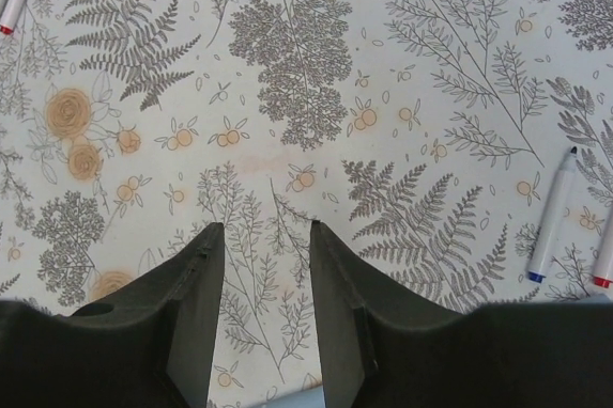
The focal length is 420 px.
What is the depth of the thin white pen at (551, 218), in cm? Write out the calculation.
Actual size ≈ 8.8 cm
Opposite edges: (534, 281), (572, 148)
Apparent size = √((572 − 534)² + (281 − 148)²) = 138 px
Depth = focal length × actual size ÷ apparent size = 420 × 8.8 ÷ 138 = 26.8 cm
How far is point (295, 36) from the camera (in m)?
0.299
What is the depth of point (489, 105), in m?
0.274
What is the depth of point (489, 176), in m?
0.270
